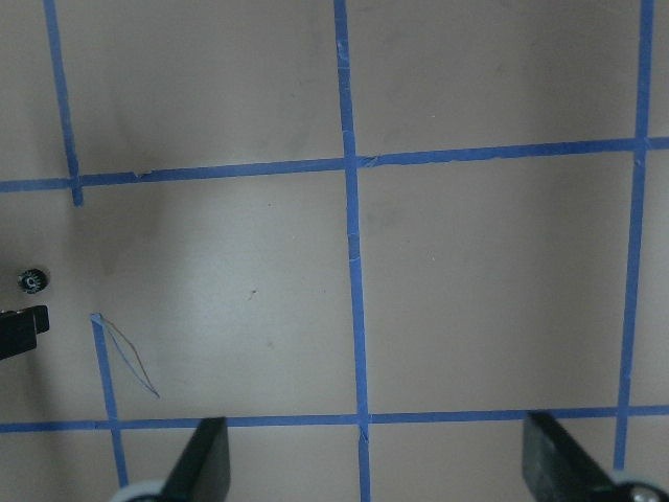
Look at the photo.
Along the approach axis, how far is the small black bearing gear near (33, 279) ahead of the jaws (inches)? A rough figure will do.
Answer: 11 inches or so.
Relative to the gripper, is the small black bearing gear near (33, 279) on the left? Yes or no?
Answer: yes
